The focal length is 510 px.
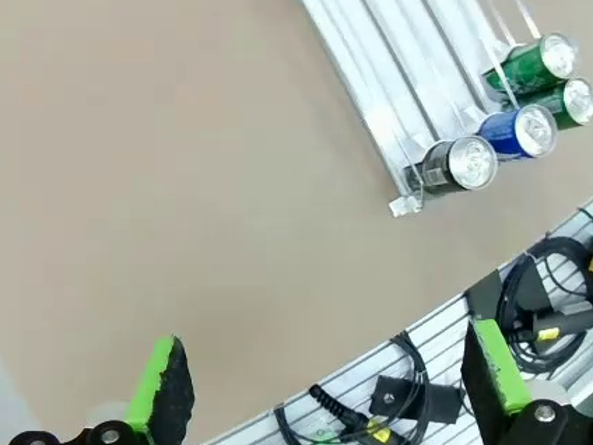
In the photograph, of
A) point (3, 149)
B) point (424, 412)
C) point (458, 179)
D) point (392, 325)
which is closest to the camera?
point (458, 179)

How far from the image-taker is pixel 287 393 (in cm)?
55.9

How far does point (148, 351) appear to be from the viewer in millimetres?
531

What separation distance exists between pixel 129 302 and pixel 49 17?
337 mm

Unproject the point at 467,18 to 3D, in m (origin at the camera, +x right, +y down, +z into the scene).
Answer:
(0.217, -0.255, 0.580)

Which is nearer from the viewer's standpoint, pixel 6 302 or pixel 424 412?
pixel 6 302

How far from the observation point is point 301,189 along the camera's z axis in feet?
1.822

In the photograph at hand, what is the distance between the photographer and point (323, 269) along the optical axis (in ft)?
1.845

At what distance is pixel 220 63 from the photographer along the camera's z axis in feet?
1.756

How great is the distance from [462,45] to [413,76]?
0.083 metres

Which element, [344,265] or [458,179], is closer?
[458,179]

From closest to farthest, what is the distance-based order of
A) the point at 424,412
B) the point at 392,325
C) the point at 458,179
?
the point at 458,179 → the point at 392,325 → the point at 424,412

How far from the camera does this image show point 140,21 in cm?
51.8

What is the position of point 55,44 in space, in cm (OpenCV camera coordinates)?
(-27.2, -19.9, 50.2)

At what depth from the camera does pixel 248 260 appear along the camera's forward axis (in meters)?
0.547

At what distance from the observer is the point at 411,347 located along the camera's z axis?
0.715 metres

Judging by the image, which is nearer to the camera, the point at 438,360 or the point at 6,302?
the point at 6,302

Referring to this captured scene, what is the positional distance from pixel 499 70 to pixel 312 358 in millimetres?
386

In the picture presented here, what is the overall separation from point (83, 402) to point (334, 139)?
414 mm

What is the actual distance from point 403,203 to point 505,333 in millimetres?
330

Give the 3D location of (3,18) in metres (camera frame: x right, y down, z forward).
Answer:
(-0.342, -0.235, 0.489)

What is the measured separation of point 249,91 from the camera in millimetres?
542

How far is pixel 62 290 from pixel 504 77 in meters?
0.541
